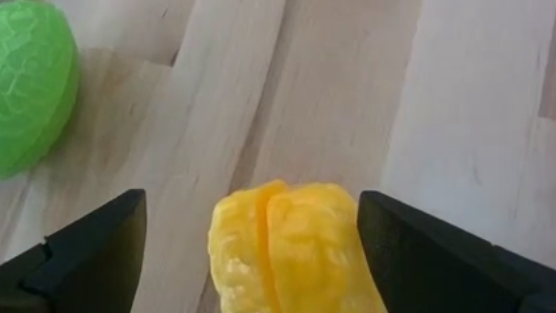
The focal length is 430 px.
Suppose the yellow fruit seen at column 300, row 300 is centered in the frame; which way should the camera turn to center the green bumpy fruit seen at column 4, row 78 instead, right or left?
left
Suppose the green bumpy fruit seen at column 4, row 78 gets packed so it sits right over the yellow fruit seen at column 300, row 300. In the photo, does the green bumpy fruit seen at column 4, row 78 move left or right?
right
If you swept your eyes down from the top edge of the picture, which of the green bumpy fruit seen at column 4, row 78 or the yellow fruit seen at column 300, row 300 would you come to first?
the green bumpy fruit
